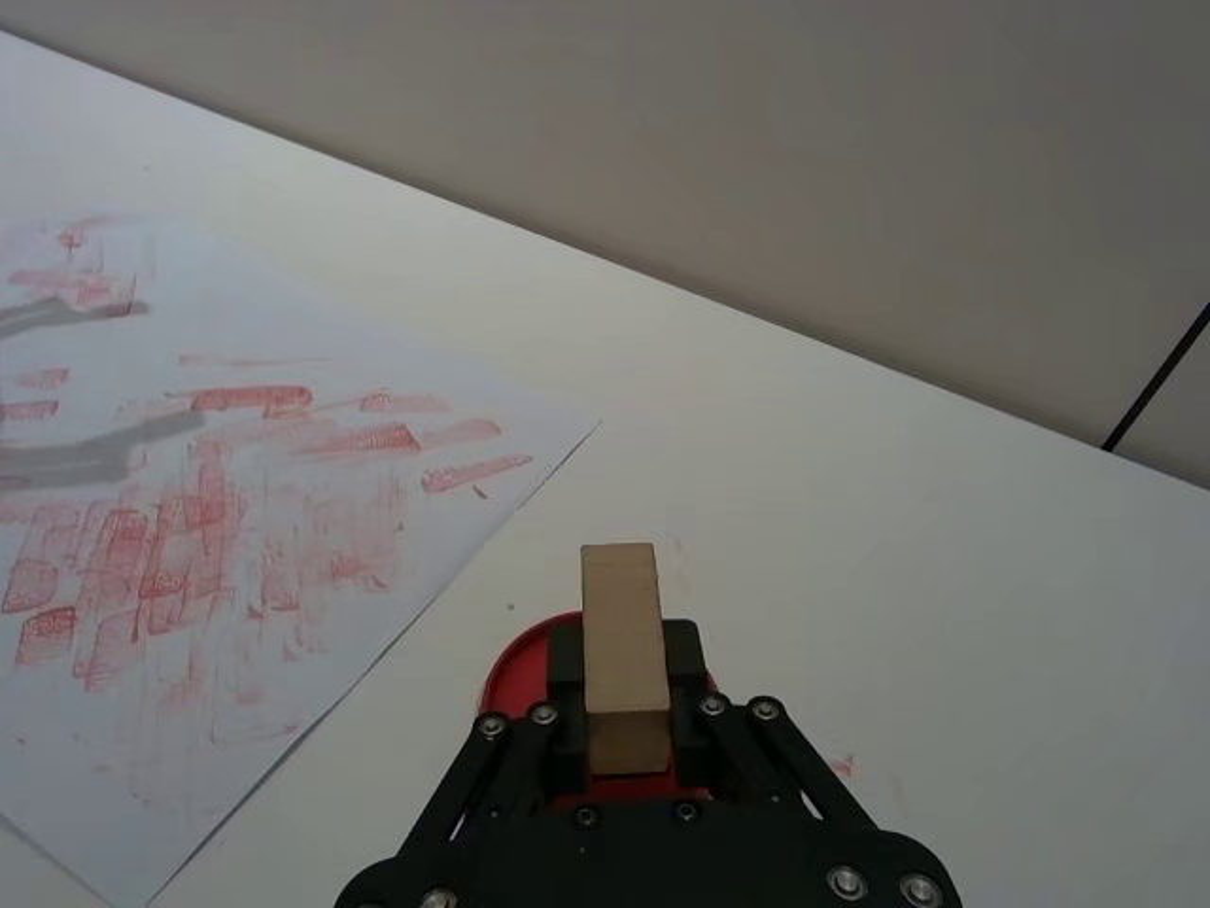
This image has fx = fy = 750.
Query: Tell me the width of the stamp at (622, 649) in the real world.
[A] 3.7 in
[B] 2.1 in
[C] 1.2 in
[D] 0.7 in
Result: D
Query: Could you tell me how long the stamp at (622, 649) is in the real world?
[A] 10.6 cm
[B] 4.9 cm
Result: B
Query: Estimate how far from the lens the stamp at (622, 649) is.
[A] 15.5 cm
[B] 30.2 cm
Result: A
